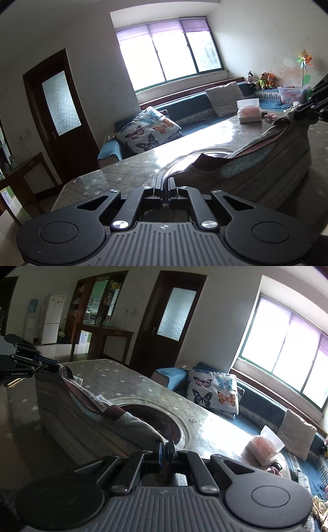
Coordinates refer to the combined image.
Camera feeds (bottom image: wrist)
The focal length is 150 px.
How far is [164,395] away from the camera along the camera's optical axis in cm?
72.0

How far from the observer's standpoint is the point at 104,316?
2.584 metres

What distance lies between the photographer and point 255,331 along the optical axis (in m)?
2.110

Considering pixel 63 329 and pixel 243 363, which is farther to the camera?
pixel 63 329

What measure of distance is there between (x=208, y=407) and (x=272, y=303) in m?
2.415

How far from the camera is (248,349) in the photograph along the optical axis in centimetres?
228.3

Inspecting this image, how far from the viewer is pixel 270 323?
1.895m

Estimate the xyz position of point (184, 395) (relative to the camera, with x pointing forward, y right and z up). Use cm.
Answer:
(167.3, 22.4, 14.0)

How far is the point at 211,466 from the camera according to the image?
0.270ft

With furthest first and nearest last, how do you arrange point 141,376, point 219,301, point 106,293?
point 106,293 > point 219,301 > point 141,376

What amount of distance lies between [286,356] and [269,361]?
371mm

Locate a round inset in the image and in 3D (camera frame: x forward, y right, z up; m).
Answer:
[164,417], at (0.550, 0.000, -0.037)

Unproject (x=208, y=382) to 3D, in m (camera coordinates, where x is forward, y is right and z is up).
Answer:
(1.649, 0.507, 0.281)

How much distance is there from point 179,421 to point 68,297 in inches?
197.98

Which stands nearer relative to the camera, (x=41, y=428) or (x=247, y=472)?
(x=247, y=472)

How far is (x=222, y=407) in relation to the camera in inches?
60.79

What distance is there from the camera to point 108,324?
252.9 centimetres

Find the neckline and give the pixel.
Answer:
(96, 403)

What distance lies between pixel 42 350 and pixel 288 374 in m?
5.342
